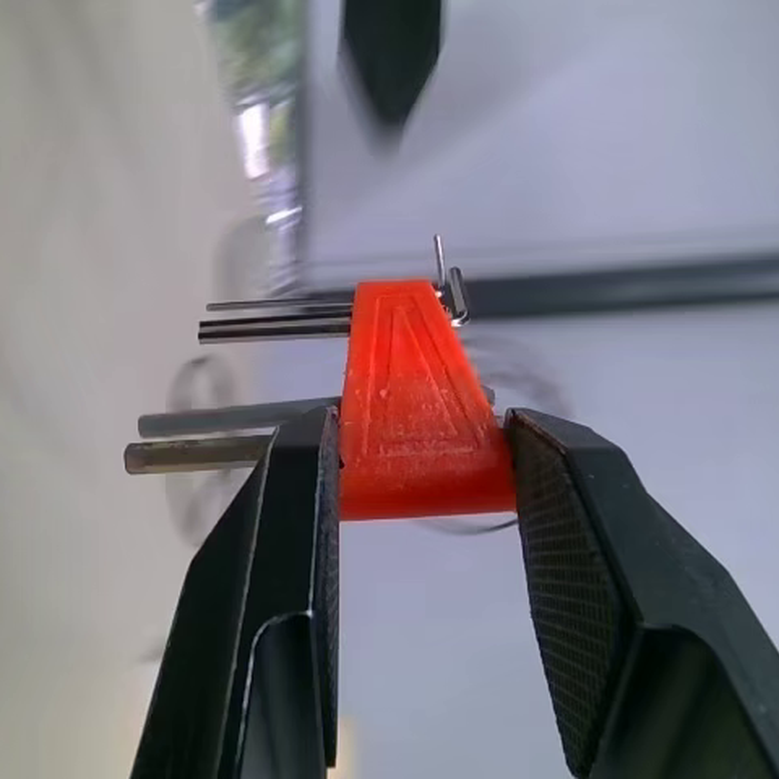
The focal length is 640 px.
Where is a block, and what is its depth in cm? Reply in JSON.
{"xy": [411, 404], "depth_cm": 10.7}
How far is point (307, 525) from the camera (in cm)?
6.8
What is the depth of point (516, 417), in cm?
9.4
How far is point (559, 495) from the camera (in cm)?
7.5
